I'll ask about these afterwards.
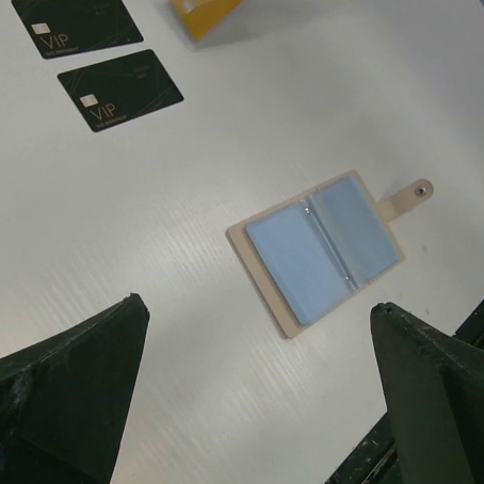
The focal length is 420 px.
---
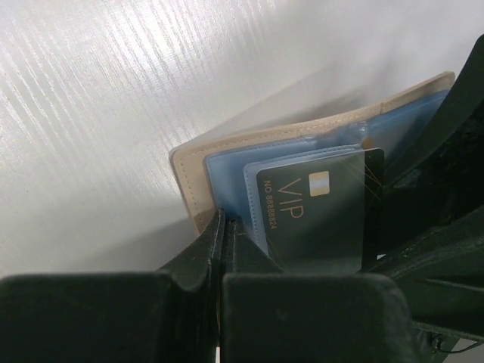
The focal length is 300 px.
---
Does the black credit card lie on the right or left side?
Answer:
right
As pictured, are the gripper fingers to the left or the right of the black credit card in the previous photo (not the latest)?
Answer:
right
